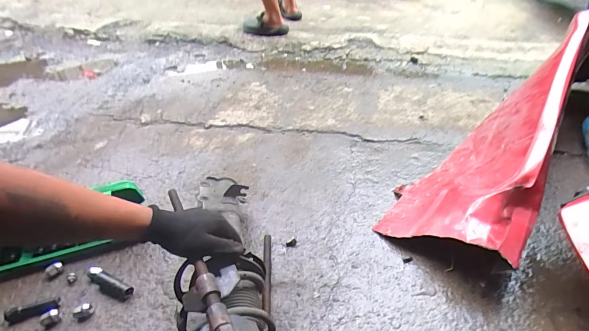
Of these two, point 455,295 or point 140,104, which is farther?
point 140,104

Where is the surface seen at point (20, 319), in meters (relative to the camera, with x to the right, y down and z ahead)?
(-0.464, 0.263, 0.619)

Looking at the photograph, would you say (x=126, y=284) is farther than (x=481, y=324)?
Yes

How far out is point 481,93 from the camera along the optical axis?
4.172ft

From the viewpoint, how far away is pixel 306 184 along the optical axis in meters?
0.87

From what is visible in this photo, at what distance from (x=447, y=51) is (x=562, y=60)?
0.97m

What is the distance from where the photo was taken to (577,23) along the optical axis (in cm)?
82.7

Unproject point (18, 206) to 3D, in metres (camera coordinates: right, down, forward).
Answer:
(-0.268, 0.041, 0.359)

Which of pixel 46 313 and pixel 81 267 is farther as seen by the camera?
pixel 81 267

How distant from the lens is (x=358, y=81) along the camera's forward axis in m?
1.48

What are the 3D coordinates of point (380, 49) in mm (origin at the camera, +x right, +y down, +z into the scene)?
(463, -620, 1784)

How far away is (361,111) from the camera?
1197 mm

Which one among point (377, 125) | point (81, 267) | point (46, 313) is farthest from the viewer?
point (377, 125)

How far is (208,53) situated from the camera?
1.93 meters

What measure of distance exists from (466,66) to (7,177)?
1.71 meters

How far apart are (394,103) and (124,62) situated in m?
1.33

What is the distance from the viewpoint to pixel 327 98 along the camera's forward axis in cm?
132.7

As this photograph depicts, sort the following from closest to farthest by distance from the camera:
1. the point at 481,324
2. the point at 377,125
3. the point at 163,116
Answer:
the point at 481,324 < the point at 377,125 < the point at 163,116

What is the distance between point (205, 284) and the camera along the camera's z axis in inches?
17.18

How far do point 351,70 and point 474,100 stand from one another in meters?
0.61

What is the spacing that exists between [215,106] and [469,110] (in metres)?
0.93

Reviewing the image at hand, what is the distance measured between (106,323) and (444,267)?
0.61 m

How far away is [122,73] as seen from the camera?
167.0cm
